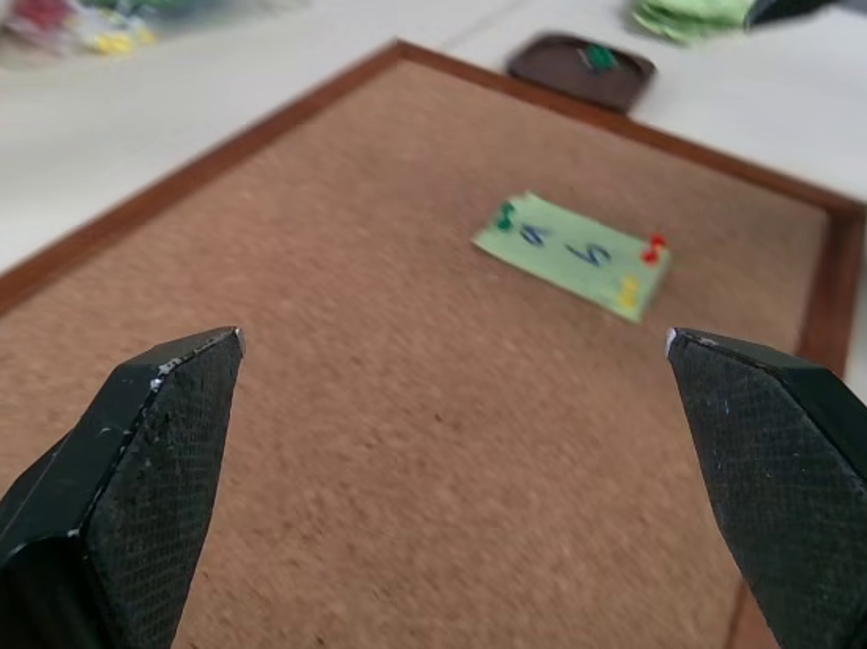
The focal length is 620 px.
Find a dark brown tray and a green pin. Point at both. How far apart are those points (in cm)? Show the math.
Dark brown tray: pixel (539, 73), depth ~ 38.7 cm
Green pin: pixel (602, 59), depth ~ 40.5 cm
Offset across the image ~ 4.9 cm
Depth offset = 40.5 - 38.7 = 1.8 cm
Distance = sqrt(offset across the image**2 + depth offset**2) = sqrt(4.9**2 + 1.8**2) = 5.2 cm
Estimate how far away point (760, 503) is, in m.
0.078
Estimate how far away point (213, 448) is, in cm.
9.0
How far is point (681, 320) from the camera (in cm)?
26.1
